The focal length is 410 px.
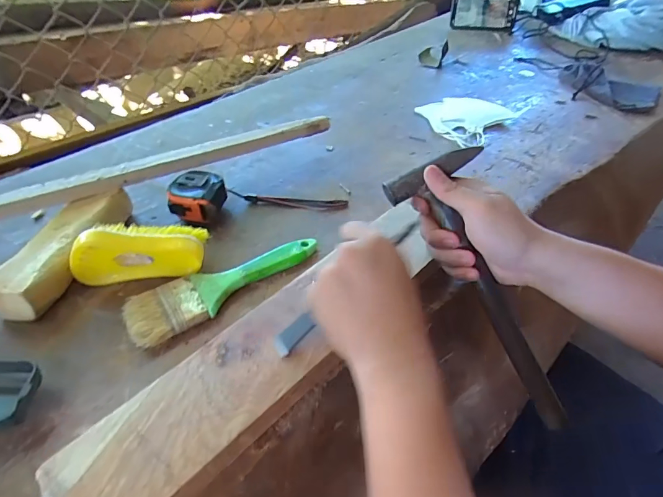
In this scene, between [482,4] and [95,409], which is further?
[482,4]

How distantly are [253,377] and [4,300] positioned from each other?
0.242 meters

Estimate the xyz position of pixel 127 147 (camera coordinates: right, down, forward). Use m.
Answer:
(-0.310, -0.153, 0.625)

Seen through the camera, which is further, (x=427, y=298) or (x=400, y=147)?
(x=400, y=147)

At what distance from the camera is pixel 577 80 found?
74.0 cm

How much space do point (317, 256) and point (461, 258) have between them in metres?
0.154

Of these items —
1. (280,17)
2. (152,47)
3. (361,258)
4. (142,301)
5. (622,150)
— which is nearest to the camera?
(361,258)

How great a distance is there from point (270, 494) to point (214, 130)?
1.775 ft

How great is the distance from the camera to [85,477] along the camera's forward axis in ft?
0.864

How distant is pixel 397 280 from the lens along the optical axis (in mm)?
305

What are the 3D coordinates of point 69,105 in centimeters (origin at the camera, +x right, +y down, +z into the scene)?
(-76.2, -41.7, 119.6)

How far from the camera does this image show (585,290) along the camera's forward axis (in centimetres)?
33.8

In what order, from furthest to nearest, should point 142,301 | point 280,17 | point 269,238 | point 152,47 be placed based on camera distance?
point 280,17
point 152,47
point 269,238
point 142,301

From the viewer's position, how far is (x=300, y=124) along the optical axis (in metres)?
0.559

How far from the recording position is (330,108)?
2.295ft

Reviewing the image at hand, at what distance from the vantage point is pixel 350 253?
30.4cm

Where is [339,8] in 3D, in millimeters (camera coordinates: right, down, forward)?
(37, -1094, 1878)

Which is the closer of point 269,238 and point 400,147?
point 269,238

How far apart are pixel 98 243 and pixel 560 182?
0.542 meters

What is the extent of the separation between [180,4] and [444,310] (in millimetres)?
1384

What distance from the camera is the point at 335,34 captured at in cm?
207.3

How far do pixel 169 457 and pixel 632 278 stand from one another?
0.374 m

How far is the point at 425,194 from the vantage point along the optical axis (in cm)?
38.2
